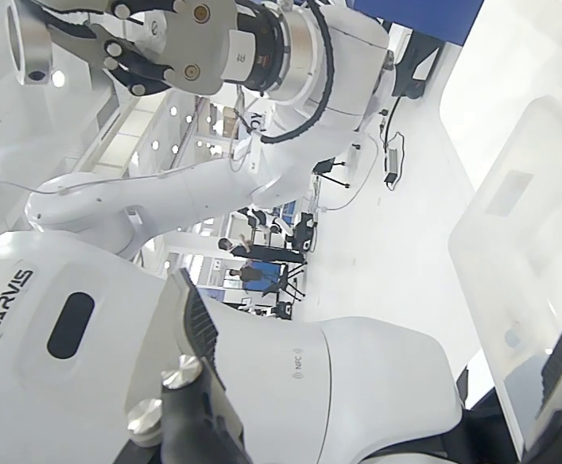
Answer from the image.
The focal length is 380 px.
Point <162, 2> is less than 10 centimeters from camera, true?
no

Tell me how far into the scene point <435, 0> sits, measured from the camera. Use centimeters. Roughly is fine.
roughly 115 centimeters

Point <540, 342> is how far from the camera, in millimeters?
roughly 352 millimeters

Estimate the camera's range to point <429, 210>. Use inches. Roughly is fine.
roughly 80 inches

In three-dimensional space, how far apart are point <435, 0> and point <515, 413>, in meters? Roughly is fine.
roughly 1.29 meters

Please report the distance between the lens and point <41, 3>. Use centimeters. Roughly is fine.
roughly 23 centimeters

